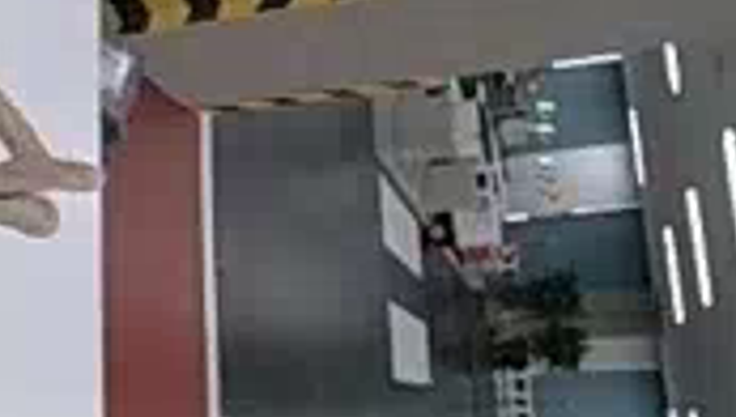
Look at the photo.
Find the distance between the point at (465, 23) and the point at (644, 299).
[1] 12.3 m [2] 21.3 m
1
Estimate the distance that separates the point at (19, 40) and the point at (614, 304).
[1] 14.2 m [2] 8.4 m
1
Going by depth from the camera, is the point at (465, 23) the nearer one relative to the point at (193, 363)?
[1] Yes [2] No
1
